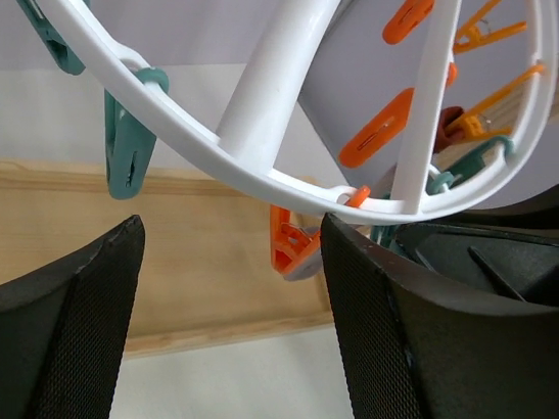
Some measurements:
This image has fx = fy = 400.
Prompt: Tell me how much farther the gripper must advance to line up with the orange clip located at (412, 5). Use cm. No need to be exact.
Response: 17cm

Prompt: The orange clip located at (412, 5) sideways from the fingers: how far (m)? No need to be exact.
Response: 0.12m to the right

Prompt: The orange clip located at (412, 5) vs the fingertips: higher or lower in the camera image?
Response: higher

